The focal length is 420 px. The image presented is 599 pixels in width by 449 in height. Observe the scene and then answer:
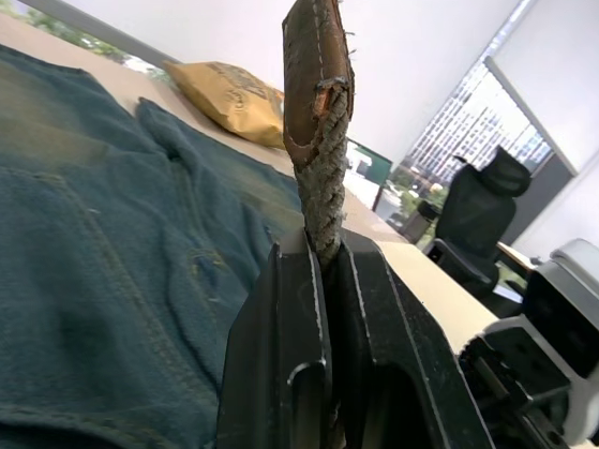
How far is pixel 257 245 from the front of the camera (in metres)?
0.34

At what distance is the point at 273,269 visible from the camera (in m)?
0.07

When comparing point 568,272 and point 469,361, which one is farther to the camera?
point 469,361

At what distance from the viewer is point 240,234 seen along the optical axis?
0.34 meters

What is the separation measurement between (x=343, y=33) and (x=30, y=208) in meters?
0.20

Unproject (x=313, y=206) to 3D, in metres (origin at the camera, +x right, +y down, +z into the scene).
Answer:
(0.003, -0.003, 0.079)

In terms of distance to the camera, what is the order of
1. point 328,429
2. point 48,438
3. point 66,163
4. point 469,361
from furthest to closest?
point 66,163, point 469,361, point 48,438, point 328,429

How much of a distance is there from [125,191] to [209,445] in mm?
186

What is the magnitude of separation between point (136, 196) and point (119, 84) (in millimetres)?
272

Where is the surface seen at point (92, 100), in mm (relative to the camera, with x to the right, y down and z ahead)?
(-193, -116, 381)

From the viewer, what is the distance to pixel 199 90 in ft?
1.92

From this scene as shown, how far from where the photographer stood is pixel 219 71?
2.052ft

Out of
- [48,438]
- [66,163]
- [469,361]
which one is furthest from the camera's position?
[66,163]

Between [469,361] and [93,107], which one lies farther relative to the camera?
[93,107]

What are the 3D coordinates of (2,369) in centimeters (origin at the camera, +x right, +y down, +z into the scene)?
(-10.1, 4.9, 13.8)

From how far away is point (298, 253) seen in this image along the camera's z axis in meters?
0.08

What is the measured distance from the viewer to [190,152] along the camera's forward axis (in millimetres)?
381

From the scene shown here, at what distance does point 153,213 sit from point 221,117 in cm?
31.9

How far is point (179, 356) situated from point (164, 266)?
67mm

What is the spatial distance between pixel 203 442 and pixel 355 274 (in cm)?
12.6

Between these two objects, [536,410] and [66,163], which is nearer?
[536,410]

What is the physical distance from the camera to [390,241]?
68.4cm

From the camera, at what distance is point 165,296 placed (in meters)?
0.22
